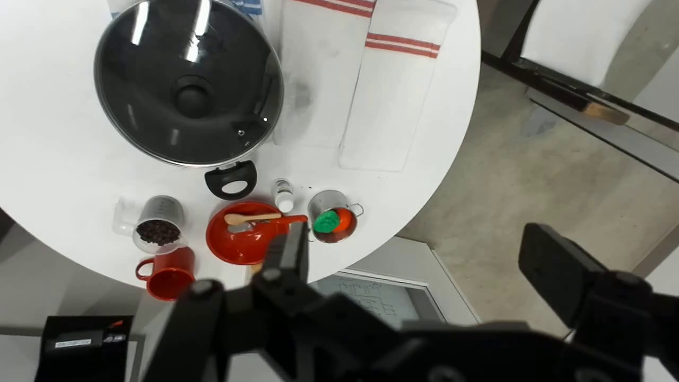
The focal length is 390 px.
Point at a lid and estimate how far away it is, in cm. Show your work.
Location: (154, 85)
Endpoints: (95, 83), (282, 83)
Size in pixels = 282 - 95 = 187 px
Actual size ≈ 24.0 cm
Depth = focal length × actual size / size in pixels = 390 × 24.0 / 187 = 50.1 cm
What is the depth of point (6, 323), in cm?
103.7
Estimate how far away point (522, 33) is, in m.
1.004
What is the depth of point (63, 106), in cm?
60.5
